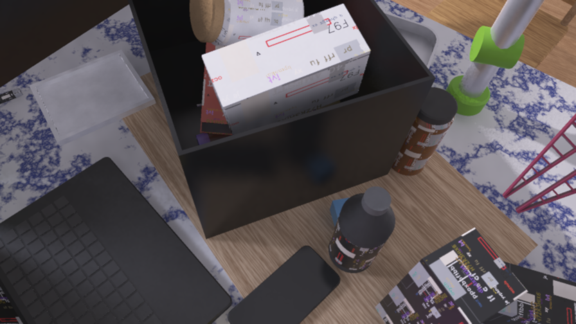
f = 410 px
From where the picture was taken, the bottle @ (362, 230) is about 471 millimeters away.
The picture puts the phone @ (288, 291) at a depth of 548 millimeters.
By my estimate, the spot at (287, 270) is 563 millimeters from the camera.
From the box @ (288, 69) to the jar @ (426, 132) it is 229 millimeters.
